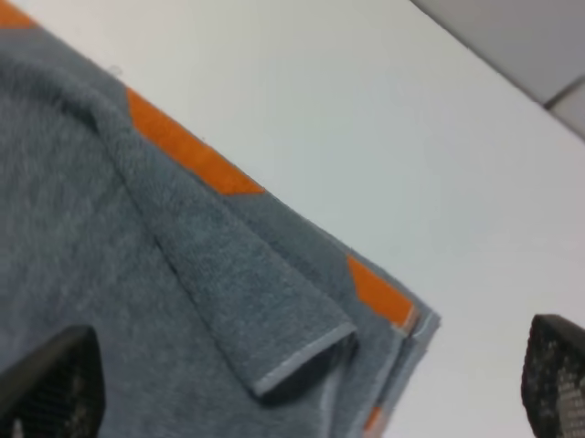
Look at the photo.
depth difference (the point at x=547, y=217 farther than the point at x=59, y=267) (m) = 0.083
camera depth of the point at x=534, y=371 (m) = 0.108
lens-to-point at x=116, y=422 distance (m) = 0.264
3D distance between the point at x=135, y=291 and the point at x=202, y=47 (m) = 0.151
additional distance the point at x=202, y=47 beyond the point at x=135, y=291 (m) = 0.056
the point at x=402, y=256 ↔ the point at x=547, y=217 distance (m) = 0.106
